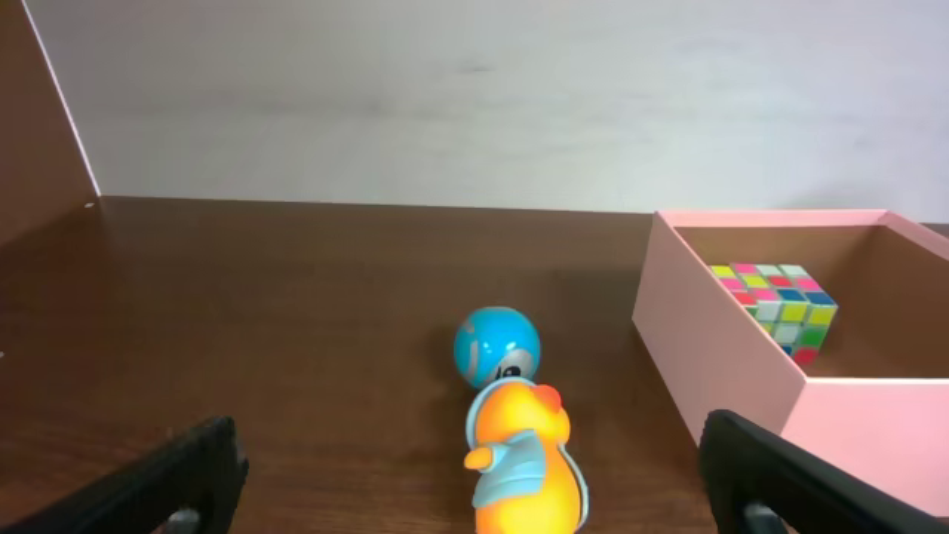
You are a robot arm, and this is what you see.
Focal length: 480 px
How far are you from the blue ball? Measure from the fingertips. Measure in m. Just the number.
0.220
Compute the lateral displacement of the duck at (531, 496) from the center of the fingertips. Measure in m. Just the number. Use signs: + is right.
0.026
Tell me the along-axis distance from the gripper's tips to the duck at (531, 496). Measure in m. Just the number.
0.082
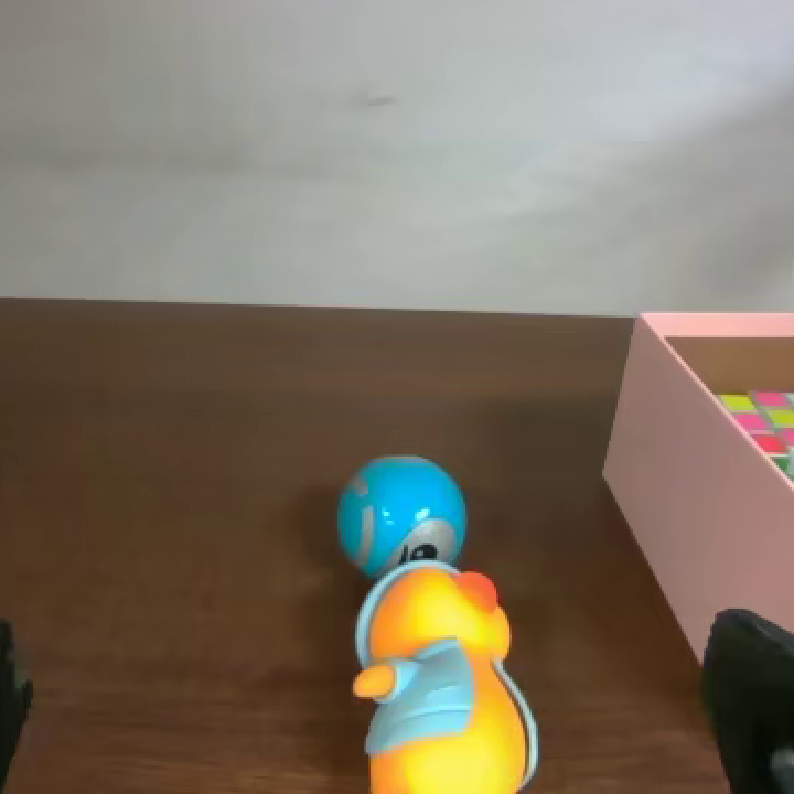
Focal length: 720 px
How far are you from the blue ball? Measure from the fingertips. Measure in m. Just the number.
0.220
Compute the lateral displacement of the duck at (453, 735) from the center of the fingertips. Measure in m. Just the number. Positive means right.
0.026
Tell me the along-axis distance from the gripper's tips to the duck. Measure in m. Just the number.
0.082
